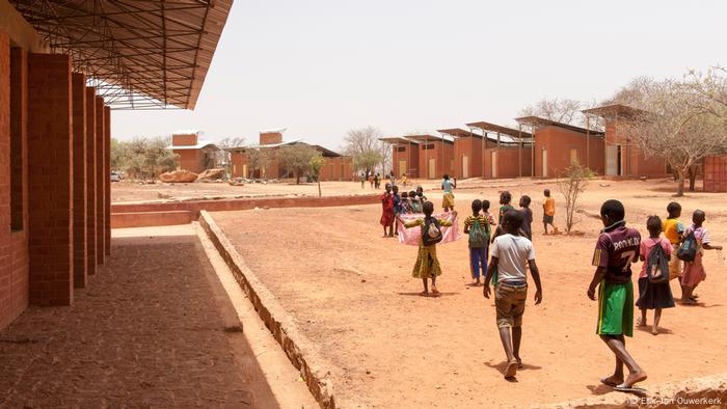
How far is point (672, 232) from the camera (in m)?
8.625
